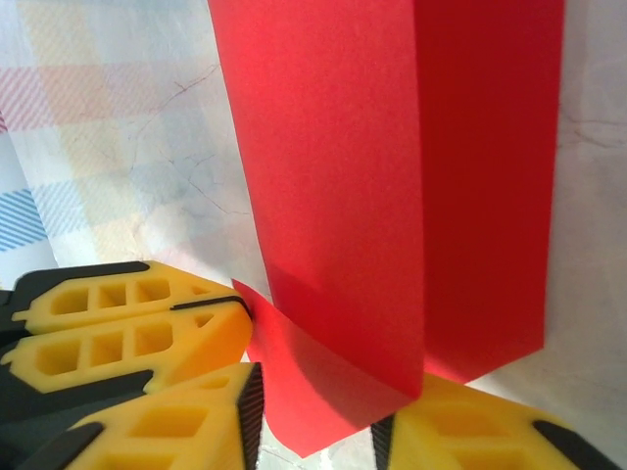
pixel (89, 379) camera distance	9.7 centimeters.
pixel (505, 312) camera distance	7.2 centimeters.
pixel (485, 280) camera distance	6.9 centimeters.
